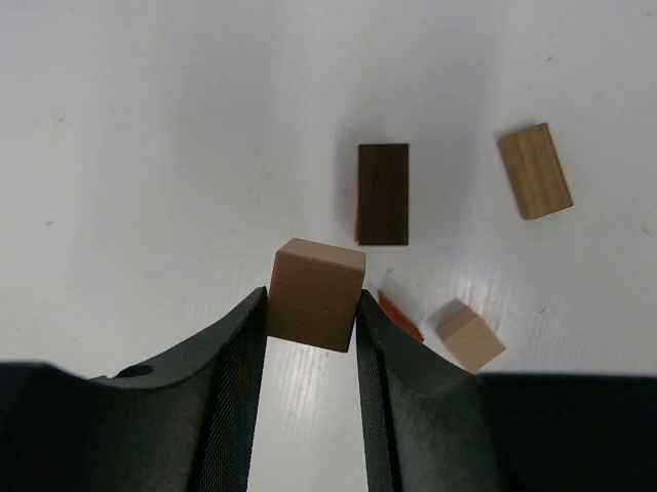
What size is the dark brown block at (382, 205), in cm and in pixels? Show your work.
Physical size ~ 5.8 cm
Endpoints: (382, 145), (382, 244)
Size in the image = 244 - 145 = 99 px
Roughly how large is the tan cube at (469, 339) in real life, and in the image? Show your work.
Physical size ~ 3.8 cm
Endpoints: (451, 317), (488, 362)
Size in the image = sqrt((488 - 451)**2 + (362 - 317)**2) = 58 px
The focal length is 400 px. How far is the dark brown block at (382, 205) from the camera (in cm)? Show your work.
Distance from the camera = focal length * physical size / size in the image = 400 * 5.8 / 99 = 23.4 cm
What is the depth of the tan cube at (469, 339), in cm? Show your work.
Distance from the camera = focal length * physical size / size in the image = 400 * 3.8 / 58 = 26.2 cm
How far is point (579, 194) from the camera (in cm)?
27.9
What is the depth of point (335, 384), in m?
0.31
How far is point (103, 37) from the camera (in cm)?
30.2
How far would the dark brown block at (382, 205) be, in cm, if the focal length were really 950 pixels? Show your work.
Distance from the camera = focal length * physical size / size in the image = 950 * 5.8 / 99 = 55.7 cm
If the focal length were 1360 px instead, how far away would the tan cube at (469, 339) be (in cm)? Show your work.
Distance from the camera = focal length * physical size / size in the image = 1360 * 3.8 / 58 = 89.1 cm
